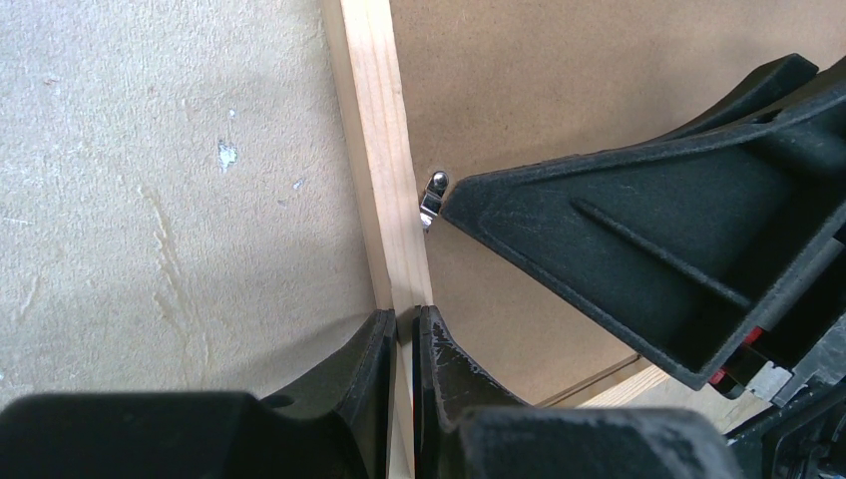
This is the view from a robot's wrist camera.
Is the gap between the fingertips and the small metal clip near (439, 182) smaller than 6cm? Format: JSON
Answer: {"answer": true}
